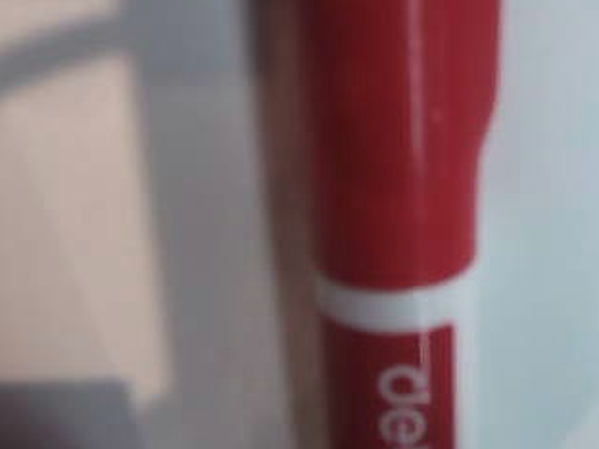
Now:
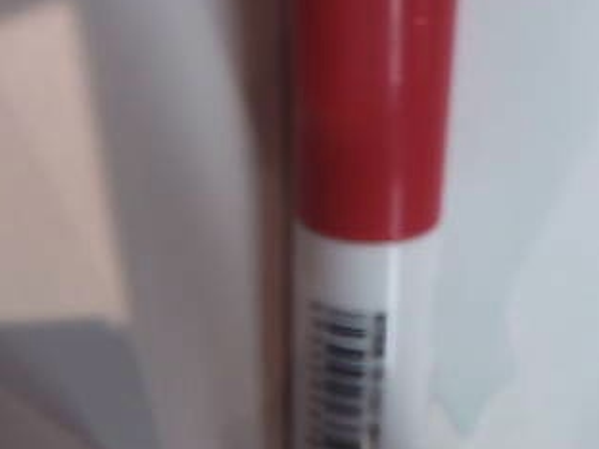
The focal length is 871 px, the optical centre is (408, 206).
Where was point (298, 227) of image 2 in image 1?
moved
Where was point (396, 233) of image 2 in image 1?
moved
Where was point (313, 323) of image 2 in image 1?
moved
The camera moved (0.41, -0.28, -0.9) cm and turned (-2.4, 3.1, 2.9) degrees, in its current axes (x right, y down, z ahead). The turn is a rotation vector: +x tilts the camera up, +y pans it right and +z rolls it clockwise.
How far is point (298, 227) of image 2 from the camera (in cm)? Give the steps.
Same point in image 1: it moved, so can't triangulate
Depth ≈ 8.9 cm
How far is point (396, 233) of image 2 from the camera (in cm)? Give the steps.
Same point in image 1: it moved, so can't triangulate
Depth ≈ 8.5 cm
